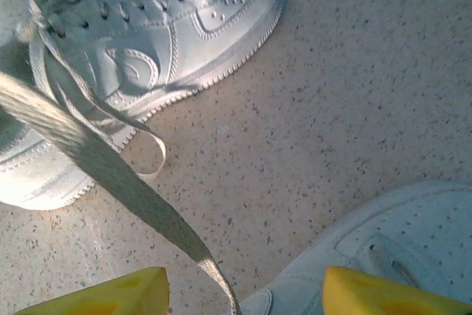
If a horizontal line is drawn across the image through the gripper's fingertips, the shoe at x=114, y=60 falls above it.
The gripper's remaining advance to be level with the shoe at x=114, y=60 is 130 mm.
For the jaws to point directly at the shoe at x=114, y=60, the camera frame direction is up.
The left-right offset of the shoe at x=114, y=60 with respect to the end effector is 79 mm left.
